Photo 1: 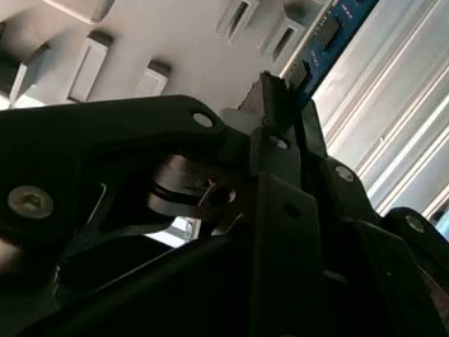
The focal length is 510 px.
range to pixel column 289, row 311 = 0.075 meters
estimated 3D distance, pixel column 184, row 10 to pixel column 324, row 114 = 0.137 meters
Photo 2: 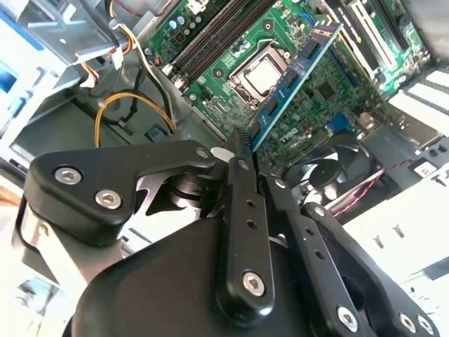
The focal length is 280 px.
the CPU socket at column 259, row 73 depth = 0.326 meters
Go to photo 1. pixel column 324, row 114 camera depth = 0.402 meters
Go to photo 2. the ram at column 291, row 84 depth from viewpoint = 0.150 meters
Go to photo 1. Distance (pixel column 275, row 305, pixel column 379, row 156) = 0.367 meters
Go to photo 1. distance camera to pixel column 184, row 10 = 0.356 meters
